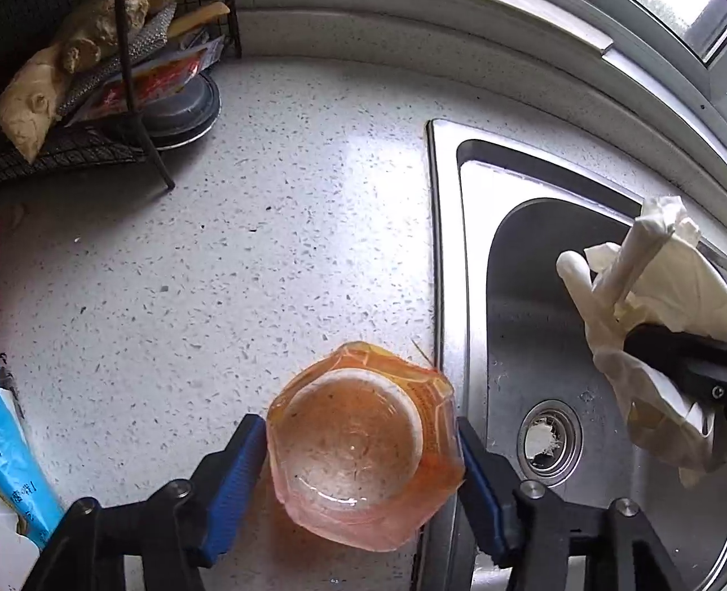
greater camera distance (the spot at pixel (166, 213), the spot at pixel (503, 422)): The spot at pixel (503, 422)
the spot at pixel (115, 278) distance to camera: 14.4cm
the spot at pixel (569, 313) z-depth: 37.3cm
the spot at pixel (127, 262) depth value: 14.8cm
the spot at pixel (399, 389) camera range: 10.4cm
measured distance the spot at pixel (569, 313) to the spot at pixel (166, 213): 42.4cm
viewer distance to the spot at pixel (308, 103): 20.2cm
